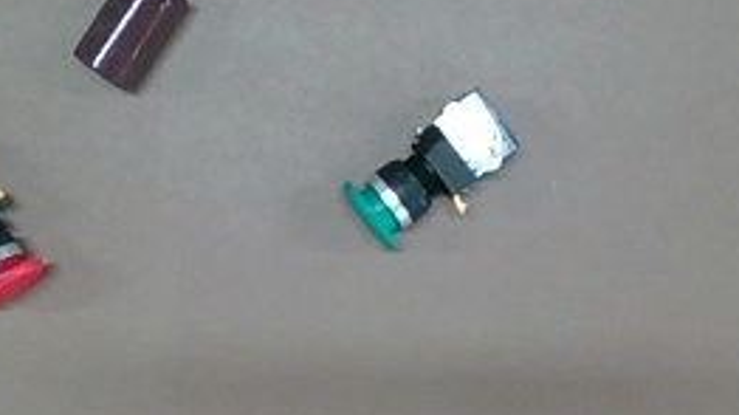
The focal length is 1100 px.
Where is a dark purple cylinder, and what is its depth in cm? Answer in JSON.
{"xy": [133, 23], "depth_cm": 49.1}
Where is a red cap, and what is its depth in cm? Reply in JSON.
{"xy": [9, 278], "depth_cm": 50.8}
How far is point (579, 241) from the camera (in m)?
0.530
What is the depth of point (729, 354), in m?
0.539
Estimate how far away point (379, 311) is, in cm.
53.6
